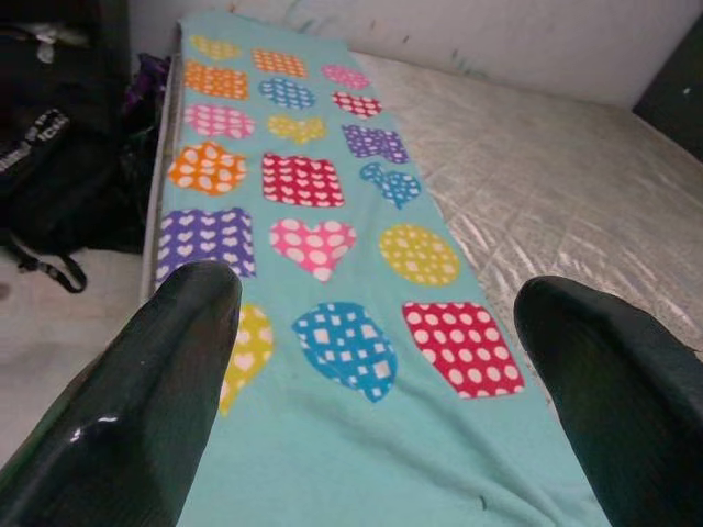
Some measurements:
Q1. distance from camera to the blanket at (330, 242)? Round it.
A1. Seen from the camera, the blanket at (330, 242) lies at a depth of 67 cm.

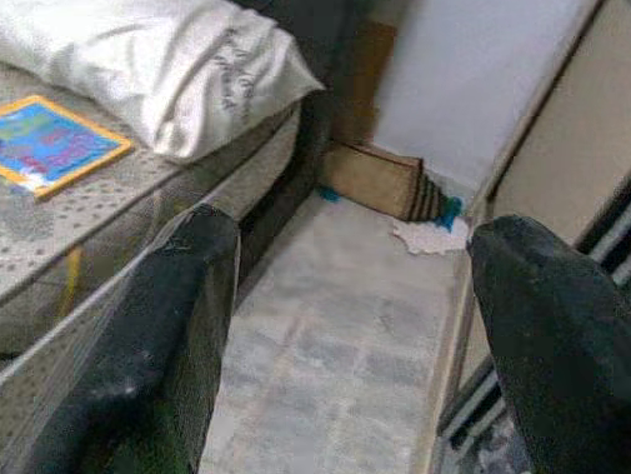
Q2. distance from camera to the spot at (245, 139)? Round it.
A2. Seen from the camera, the spot at (245, 139) lies at a depth of 94 cm.

